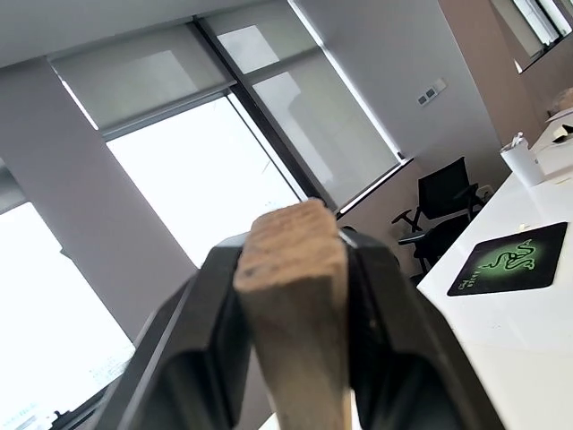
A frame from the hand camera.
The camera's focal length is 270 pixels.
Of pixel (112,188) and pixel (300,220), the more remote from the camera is pixel (112,188).
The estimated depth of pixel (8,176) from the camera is 1.5 meters.
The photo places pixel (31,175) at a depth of 1.4 meters.
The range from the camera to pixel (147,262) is 1.5 meters.
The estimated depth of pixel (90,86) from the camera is 1.6 meters.
